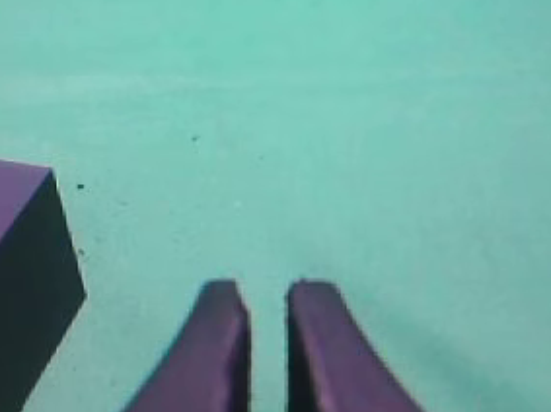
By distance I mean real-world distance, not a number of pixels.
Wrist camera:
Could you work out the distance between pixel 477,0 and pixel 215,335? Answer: 355mm
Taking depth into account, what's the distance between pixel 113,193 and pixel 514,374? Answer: 151mm
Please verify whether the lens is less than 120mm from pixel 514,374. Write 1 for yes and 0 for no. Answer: 0
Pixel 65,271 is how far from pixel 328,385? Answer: 215mm
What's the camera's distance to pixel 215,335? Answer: 101mm
